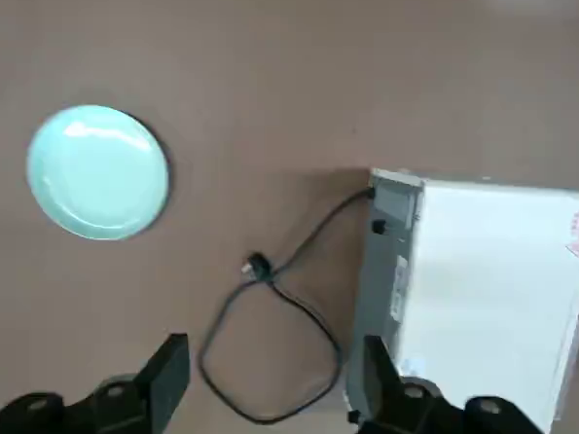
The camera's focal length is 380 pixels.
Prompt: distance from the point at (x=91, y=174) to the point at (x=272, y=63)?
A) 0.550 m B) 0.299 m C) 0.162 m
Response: B

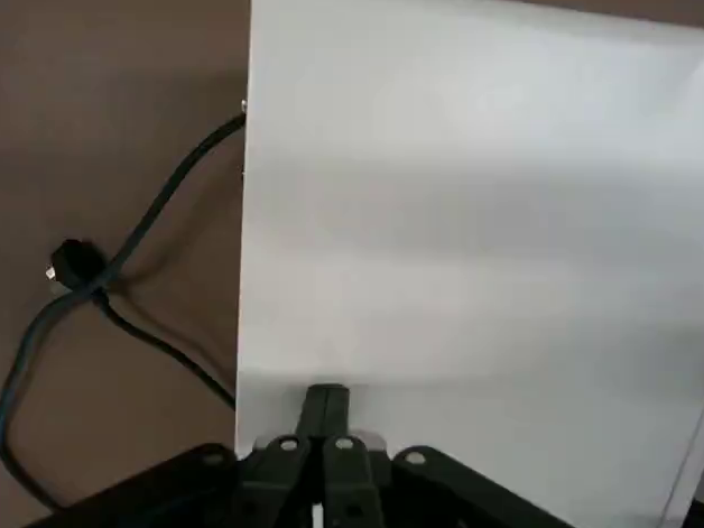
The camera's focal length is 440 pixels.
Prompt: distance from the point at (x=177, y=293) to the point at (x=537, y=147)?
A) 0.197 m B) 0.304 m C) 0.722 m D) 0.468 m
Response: B

